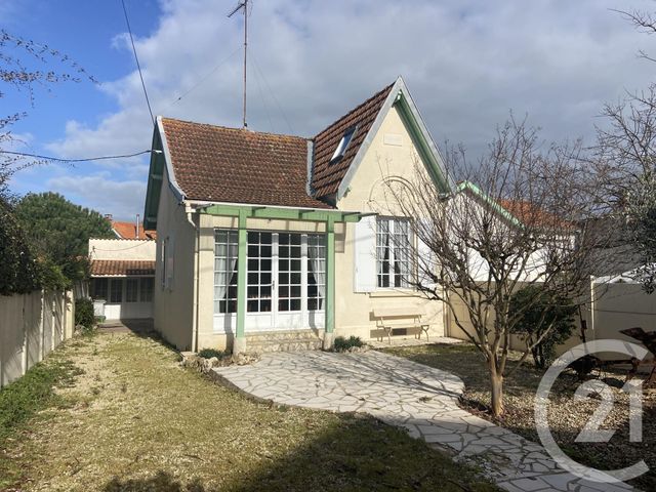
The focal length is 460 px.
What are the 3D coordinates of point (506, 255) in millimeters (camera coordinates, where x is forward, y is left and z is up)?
(6316, -2433, -132)

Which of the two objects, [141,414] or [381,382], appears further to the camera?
[381,382]

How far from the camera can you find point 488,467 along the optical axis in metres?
4.90

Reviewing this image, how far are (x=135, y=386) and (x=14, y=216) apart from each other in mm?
3652

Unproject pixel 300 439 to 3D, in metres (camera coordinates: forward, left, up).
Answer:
(5.74, 0.34, -2.39)

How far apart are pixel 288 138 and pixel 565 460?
13255mm

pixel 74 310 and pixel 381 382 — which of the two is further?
pixel 74 310

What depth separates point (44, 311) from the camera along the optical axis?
11555mm

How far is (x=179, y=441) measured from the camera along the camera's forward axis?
5684 millimetres

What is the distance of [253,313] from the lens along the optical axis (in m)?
12.0

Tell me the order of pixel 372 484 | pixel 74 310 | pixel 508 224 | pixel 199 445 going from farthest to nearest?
pixel 74 310 → pixel 508 224 → pixel 199 445 → pixel 372 484

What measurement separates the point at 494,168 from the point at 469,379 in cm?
423

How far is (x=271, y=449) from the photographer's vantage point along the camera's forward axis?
5.41 metres

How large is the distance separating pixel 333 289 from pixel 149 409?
6234 millimetres

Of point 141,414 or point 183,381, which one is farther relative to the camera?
point 183,381

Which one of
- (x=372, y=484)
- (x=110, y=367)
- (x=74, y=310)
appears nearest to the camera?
(x=372, y=484)

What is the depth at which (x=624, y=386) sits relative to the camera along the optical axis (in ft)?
26.3

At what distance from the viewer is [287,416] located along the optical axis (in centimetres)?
662

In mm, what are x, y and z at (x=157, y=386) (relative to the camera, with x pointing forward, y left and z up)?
(8609, 3164, -2613)

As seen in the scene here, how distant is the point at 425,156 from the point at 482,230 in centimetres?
835

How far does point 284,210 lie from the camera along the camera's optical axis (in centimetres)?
1171

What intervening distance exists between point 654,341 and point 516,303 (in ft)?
7.70

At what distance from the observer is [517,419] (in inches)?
254
